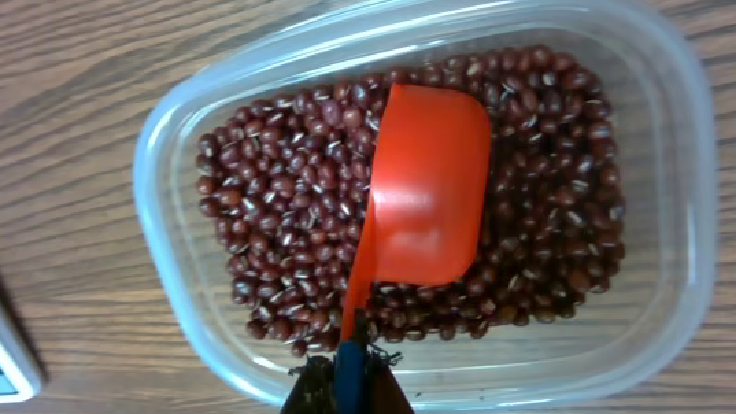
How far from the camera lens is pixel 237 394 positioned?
250mm

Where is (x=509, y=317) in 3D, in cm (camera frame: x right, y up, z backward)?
(4.8, -3.8, -15.2)

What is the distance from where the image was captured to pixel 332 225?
156 millimetres

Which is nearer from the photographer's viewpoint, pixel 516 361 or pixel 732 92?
pixel 732 92

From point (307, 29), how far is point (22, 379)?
0.885 feet

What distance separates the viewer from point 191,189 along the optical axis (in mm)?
148

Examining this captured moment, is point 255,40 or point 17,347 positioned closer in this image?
point 255,40

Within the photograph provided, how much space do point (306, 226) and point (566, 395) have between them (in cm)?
15.1

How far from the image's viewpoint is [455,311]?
15.6cm

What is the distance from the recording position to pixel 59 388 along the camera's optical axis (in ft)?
0.922

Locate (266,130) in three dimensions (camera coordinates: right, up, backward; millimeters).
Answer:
(-34, 25, -149)

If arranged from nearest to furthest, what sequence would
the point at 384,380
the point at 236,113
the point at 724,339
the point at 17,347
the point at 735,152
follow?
the point at 384,380
the point at 236,113
the point at 735,152
the point at 724,339
the point at 17,347

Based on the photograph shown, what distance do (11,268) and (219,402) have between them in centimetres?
14.8

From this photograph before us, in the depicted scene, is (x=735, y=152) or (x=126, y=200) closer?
(x=735, y=152)

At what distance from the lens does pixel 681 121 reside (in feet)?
0.543

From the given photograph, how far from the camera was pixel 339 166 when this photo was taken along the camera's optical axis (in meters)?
0.153

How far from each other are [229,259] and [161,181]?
0.127ft

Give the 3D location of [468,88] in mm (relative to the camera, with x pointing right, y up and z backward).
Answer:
(32, 38, -144)

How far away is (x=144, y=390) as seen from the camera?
265 millimetres

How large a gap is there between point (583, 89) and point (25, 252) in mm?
295

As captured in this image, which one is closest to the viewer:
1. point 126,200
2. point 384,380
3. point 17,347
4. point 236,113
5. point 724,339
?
point 384,380

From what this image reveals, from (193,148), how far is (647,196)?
170 millimetres

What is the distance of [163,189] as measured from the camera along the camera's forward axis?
13.8cm
